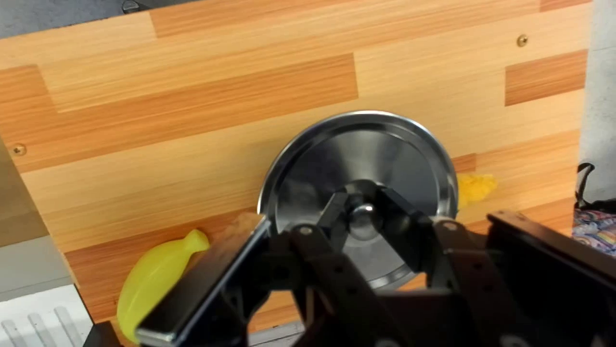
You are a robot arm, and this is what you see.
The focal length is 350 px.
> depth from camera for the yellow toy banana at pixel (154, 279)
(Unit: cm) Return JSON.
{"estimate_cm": 24.2}
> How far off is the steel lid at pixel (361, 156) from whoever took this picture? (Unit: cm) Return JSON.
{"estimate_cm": 17.1}
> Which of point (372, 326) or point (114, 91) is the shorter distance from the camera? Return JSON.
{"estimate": "point (372, 326)"}
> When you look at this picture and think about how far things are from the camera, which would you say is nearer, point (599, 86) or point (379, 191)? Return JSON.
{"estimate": "point (379, 191)"}
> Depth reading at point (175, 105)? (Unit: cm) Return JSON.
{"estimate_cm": 23.0}
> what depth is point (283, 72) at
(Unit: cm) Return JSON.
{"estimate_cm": 23.3}
